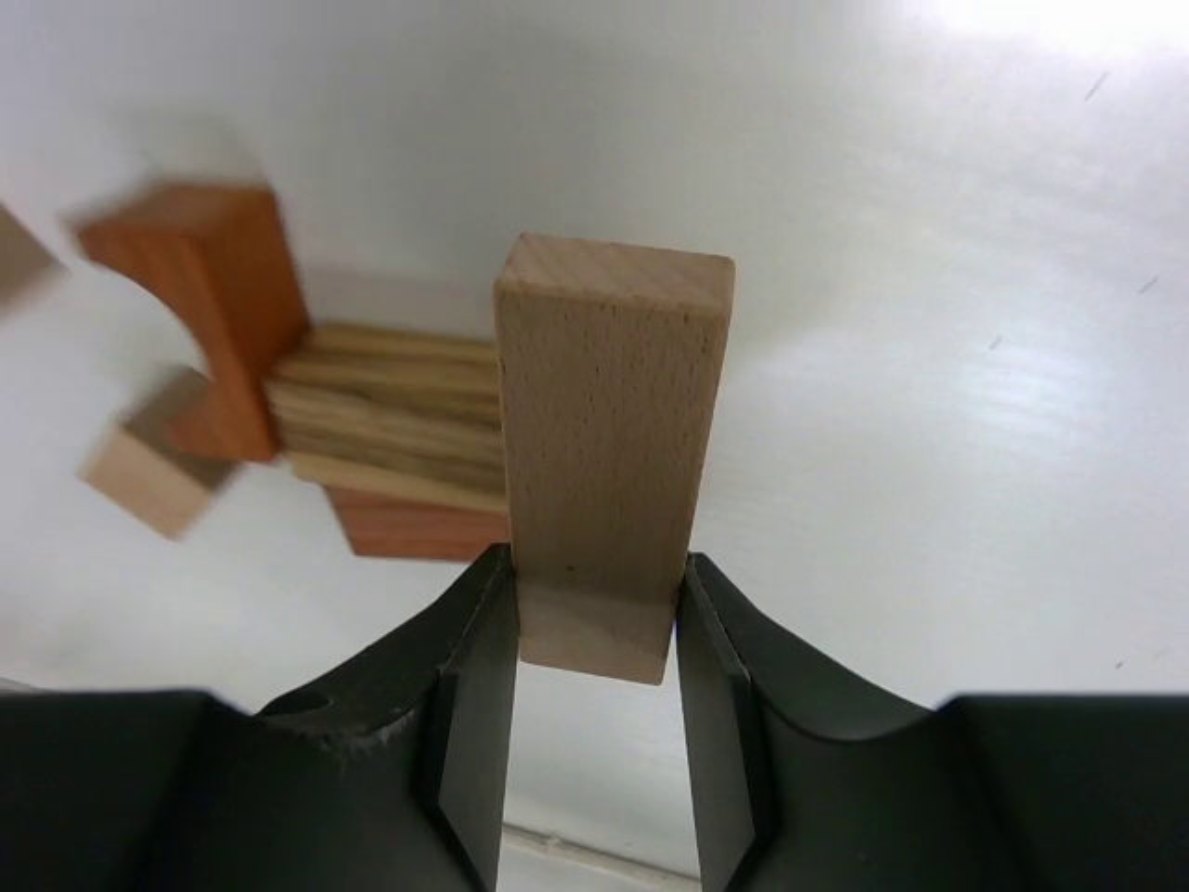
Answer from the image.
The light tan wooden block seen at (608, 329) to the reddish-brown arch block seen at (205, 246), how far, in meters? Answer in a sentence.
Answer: The distance separating the light tan wooden block seen at (608, 329) and the reddish-brown arch block seen at (205, 246) is roughly 0.103m.
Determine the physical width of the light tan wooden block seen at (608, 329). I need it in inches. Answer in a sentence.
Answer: The breadth of the light tan wooden block seen at (608, 329) is about 1.1in.
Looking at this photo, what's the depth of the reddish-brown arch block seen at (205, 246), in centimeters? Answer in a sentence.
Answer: The reddish-brown arch block seen at (205, 246) lies at roughly 14.7cm from the camera.
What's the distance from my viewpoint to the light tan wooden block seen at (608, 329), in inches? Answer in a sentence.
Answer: The light tan wooden block seen at (608, 329) appears at a camera distance of 3.6in.
